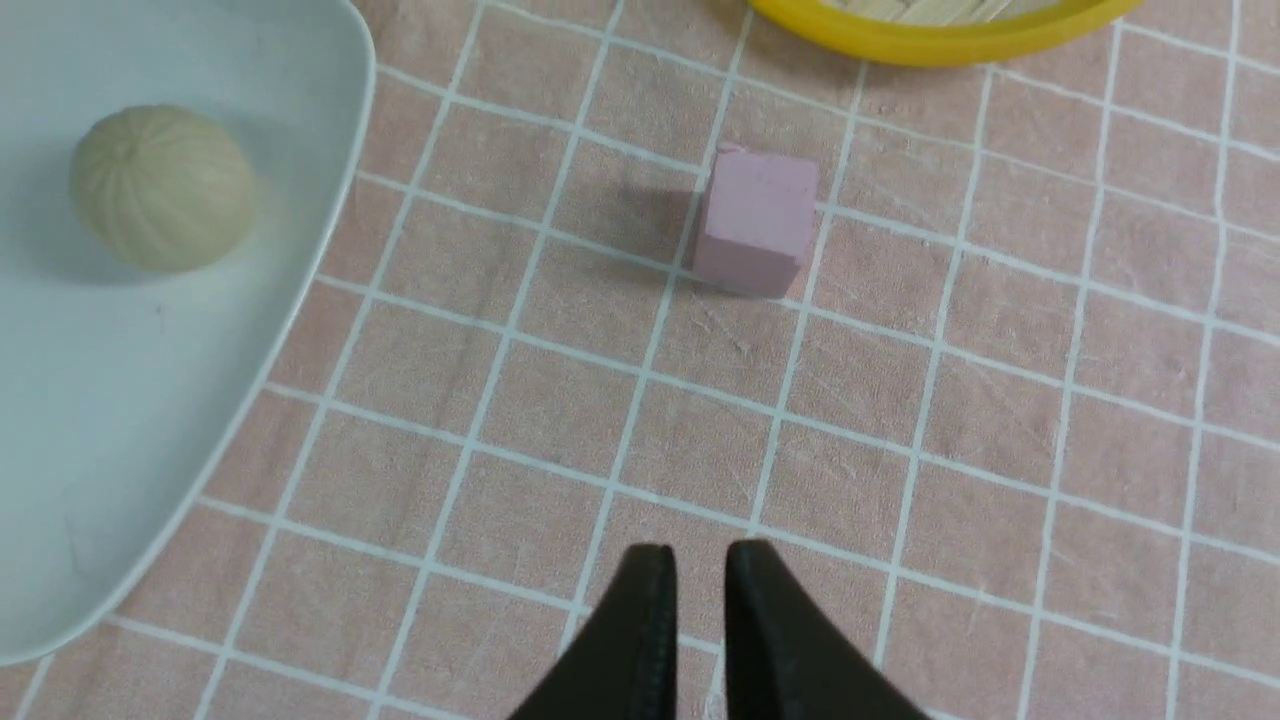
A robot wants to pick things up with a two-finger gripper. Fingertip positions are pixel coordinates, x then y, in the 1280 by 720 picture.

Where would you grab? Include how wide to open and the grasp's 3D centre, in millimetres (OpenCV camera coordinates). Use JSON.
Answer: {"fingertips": [[666, 219], [826, 252]], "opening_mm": 57, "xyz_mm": [30, -49, 315]}

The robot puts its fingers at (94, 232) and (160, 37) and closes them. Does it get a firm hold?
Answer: No

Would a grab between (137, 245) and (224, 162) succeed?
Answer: No

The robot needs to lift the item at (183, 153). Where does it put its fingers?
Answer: [[82, 274], [270, 132]]

